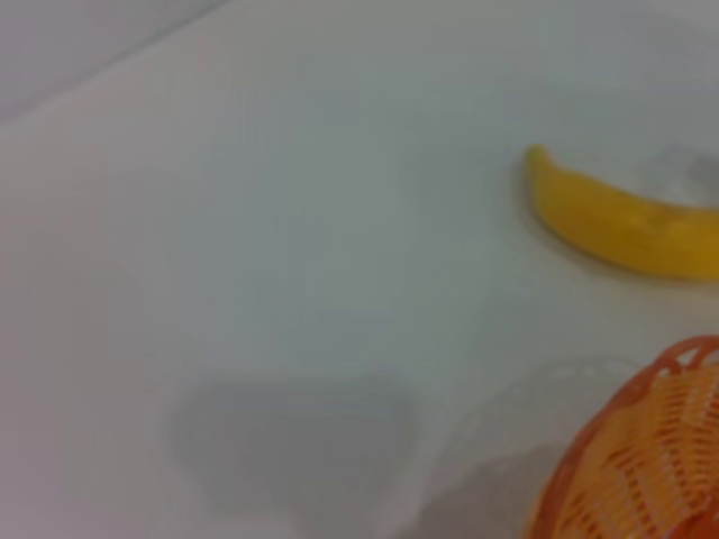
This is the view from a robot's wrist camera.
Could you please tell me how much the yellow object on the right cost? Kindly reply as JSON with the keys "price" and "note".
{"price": null, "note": "The price can't be told from the photo."}
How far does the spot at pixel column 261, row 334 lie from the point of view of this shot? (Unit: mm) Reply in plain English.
It's roughly 337 millimetres from the lens.
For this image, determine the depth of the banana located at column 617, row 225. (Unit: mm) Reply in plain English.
Somewhere near 377 millimetres.
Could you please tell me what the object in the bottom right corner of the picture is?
It is an orange woven basket, only partly in view.
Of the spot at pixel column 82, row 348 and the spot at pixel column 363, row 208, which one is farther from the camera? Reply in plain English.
The spot at pixel column 363, row 208 sits farther back.
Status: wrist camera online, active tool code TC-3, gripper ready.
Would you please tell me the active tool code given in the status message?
TC-3
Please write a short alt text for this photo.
Banana and woven basket on a pale surface
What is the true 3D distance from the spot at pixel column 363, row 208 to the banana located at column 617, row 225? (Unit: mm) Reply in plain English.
141 millimetres or so.
